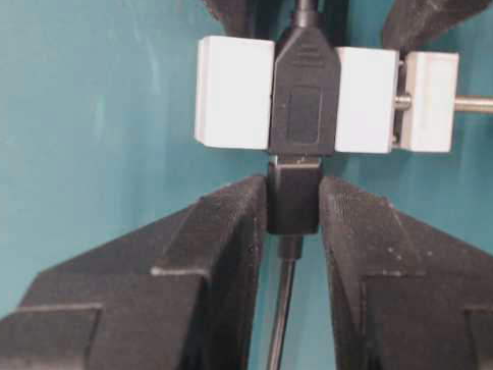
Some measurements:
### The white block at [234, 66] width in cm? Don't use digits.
Two centimetres.

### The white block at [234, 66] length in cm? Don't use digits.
Three centimetres.

